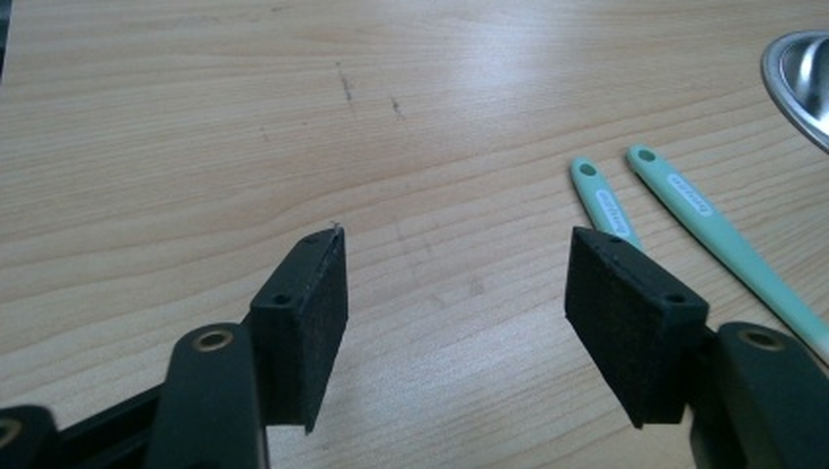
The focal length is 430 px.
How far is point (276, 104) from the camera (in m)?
0.202
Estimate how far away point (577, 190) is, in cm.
18.9
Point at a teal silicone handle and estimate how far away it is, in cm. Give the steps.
Position in the image: (599, 200)
Opposite edges: (588, 215), (616, 200)
Span in pixels = √((616 - 588)² + (215 - 200)²) = 32 px
Real span ≈ 1.4 cm
Depth = focal length × real span / span in pixels = 430 × 1.4 / 32 = 18.8 cm
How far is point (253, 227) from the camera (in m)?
0.166
